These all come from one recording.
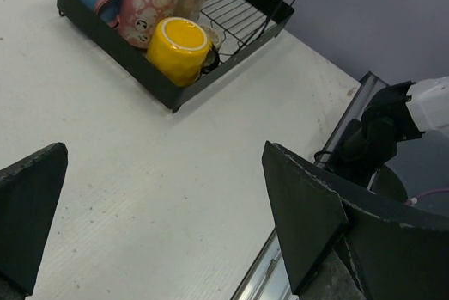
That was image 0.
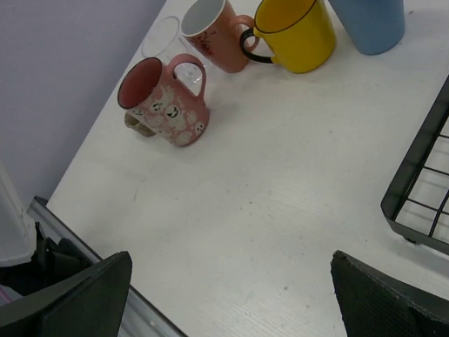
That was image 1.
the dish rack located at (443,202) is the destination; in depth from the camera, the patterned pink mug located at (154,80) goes closer
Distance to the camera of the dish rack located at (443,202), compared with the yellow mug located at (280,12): closer.
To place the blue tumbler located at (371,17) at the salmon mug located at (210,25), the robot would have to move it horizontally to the left in the image.
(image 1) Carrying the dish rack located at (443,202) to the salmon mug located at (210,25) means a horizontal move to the left in the frame.
